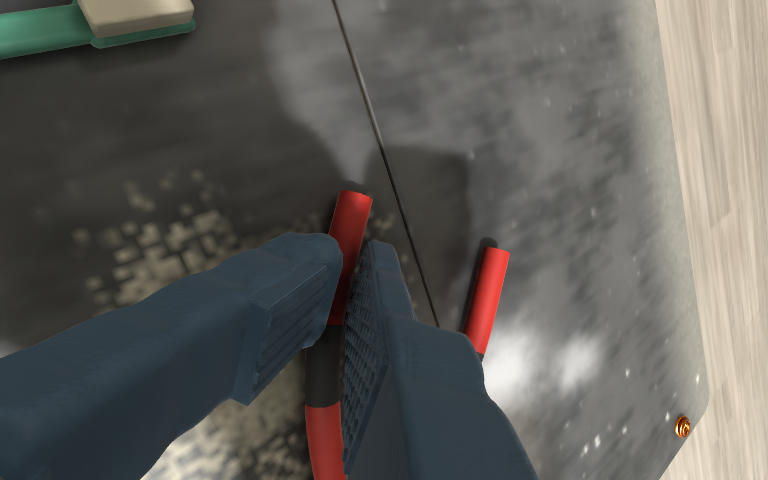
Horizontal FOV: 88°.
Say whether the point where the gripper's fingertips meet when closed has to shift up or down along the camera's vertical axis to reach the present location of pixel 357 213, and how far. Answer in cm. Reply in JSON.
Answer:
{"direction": "up", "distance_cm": 2.3}

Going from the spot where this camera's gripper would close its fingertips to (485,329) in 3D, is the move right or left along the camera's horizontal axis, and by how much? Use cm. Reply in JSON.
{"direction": "right", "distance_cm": 5.5}

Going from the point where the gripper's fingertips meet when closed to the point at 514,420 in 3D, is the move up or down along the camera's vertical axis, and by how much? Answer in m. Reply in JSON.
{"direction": "down", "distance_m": 0.079}

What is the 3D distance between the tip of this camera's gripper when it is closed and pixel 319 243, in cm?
3.2

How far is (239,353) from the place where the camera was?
89mm

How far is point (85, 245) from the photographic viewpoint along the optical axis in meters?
0.109

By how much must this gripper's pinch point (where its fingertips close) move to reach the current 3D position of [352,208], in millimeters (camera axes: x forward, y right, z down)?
(-6, 0, -25)

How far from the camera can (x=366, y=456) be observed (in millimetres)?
76

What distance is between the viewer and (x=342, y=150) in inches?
5.83

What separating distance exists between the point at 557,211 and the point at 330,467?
16.7cm

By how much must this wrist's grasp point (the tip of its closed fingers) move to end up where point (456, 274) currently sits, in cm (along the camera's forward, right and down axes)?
(3.7, 4.4, 0.2)

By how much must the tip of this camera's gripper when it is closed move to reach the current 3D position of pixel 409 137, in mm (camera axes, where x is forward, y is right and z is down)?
(20, 21, -56)

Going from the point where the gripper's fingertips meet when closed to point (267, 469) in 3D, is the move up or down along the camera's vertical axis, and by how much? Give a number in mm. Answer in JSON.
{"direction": "down", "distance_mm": 65}

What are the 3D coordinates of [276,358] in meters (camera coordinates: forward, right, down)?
(0.098, -0.027, 0.029)

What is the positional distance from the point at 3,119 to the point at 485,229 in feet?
0.560

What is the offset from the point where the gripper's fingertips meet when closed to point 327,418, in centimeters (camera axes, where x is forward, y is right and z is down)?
(-0.8, -0.8, 4.7)

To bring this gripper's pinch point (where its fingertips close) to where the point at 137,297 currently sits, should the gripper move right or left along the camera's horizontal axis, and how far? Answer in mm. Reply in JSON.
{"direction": "left", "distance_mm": 60}

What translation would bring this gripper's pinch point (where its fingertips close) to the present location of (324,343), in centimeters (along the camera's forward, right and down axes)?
(-1.0, -0.9, 2.1)

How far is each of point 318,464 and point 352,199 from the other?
9.2cm

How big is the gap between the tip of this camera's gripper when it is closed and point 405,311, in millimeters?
50
